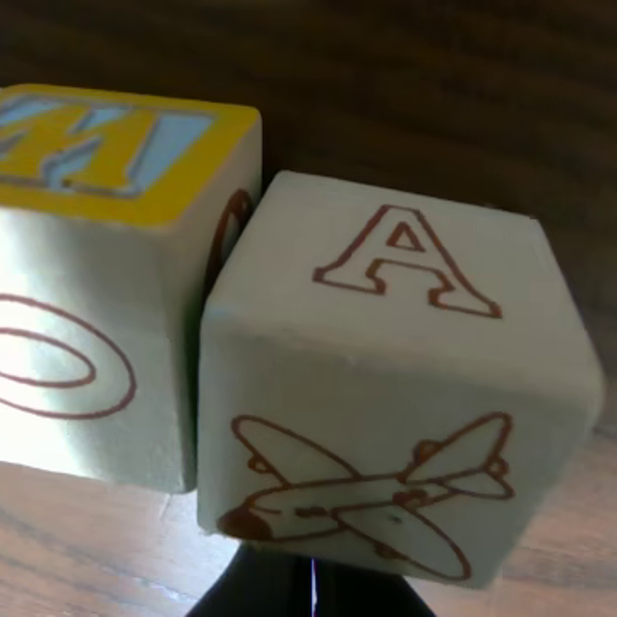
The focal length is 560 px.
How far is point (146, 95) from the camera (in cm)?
6.3
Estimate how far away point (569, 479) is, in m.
0.09
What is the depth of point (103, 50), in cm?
6.1
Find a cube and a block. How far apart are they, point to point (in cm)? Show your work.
Cube: pixel (33, 221), depth ≈ 4.1 cm
Block: pixel (403, 377), depth ≈ 4.2 cm
Difference across the image ≈ 3.0 cm
Depth difference = 4.2 − 4.1 = 0.1 cm
Total distance = √(difference across the image² + depth difference²) = √(3.0² + 0.1²) = 3.0 cm
